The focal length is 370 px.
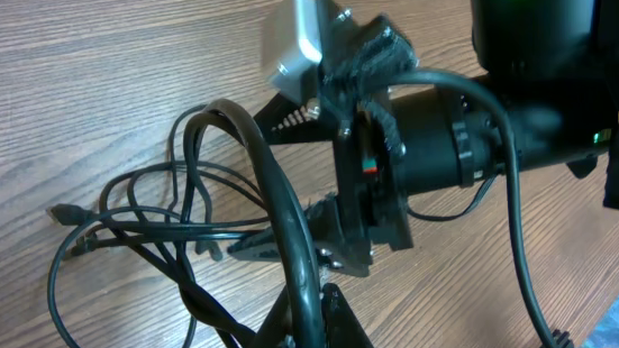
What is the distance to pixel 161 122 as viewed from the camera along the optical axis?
0.349m

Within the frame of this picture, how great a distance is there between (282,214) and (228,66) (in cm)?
34.4

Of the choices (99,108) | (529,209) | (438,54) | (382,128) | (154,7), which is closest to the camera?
(382,128)

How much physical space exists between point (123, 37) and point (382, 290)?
38.7 cm

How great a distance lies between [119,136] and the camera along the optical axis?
33.1cm

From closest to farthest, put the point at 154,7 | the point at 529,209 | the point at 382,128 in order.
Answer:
1. the point at 382,128
2. the point at 154,7
3. the point at 529,209

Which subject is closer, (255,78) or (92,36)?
(92,36)

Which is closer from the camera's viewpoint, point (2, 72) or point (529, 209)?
point (2, 72)

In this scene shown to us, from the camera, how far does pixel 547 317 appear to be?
0.575 metres

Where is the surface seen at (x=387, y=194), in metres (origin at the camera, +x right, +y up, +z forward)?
(0.036, -0.010, 0.167)

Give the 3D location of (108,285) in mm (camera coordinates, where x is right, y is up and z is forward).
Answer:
(-169, -94, 310)

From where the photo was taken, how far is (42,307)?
288 mm

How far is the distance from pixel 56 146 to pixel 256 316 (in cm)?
23.5

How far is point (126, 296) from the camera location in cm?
31.5

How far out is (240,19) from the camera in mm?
403

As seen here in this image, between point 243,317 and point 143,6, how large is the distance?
1.049 ft

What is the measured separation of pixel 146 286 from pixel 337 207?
23.4 centimetres

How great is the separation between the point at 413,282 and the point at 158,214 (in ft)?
1.028

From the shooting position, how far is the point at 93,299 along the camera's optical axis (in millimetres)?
305

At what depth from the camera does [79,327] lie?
0.297m

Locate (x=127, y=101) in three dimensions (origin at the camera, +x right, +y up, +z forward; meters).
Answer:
(-0.167, 0.067, 0.338)

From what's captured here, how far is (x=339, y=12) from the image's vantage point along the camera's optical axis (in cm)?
15.0

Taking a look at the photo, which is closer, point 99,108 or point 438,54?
point 99,108
